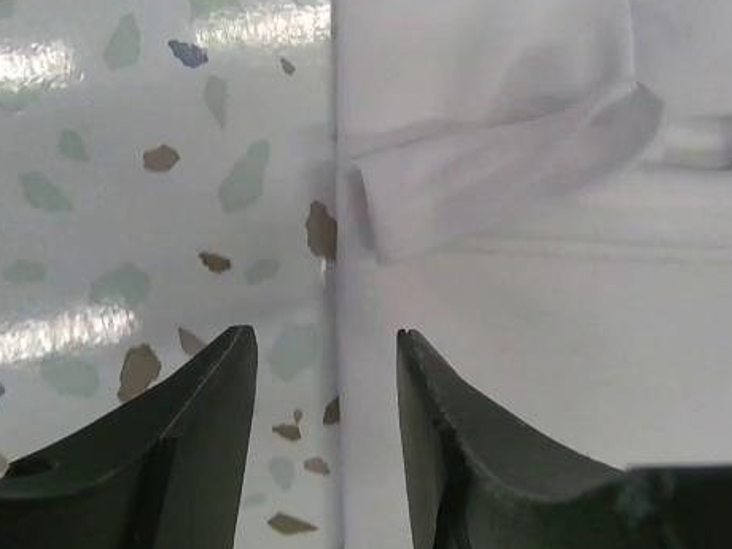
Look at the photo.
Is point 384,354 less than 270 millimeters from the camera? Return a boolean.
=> True
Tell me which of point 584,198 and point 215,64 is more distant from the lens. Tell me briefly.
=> The farther one is point 584,198.
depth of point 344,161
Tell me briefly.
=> I'd estimate 194 millimeters.
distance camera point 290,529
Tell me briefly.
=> Estimated at 227 millimeters.
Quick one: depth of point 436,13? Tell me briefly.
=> Its depth is about 187 millimeters.
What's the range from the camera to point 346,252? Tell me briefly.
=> 202 millimeters or so.
